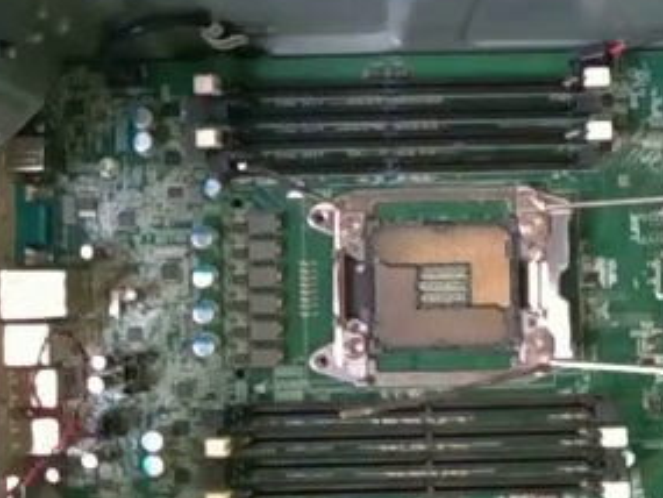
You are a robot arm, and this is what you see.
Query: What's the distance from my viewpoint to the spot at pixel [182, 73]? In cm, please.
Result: 36.4 cm
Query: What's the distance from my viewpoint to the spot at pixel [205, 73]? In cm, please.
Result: 36.2 cm
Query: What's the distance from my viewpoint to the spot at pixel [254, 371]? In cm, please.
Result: 36.0 cm
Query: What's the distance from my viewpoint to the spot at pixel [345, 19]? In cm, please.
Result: 31.2 cm
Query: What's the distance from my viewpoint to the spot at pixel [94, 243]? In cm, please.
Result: 36.4 cm
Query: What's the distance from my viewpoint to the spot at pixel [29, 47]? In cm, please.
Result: 29.9 cm
